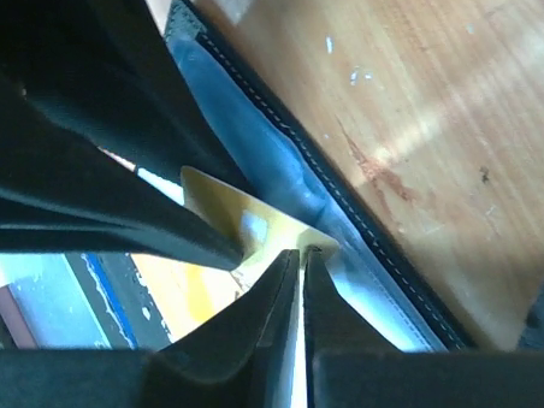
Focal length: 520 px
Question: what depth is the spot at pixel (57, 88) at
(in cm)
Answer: The camera is 13.8 cm from the spot at pixel (57, 88).

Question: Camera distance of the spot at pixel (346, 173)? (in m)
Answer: It's about 0.143 m away.

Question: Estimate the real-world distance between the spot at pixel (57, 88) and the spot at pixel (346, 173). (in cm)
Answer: approx 7.9 cm

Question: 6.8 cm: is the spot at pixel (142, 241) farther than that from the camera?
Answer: Yes

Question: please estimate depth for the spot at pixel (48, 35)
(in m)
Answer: Maybe 0.121 m.

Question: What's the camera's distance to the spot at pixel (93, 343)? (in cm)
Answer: I'd estimate 44.3 cm.

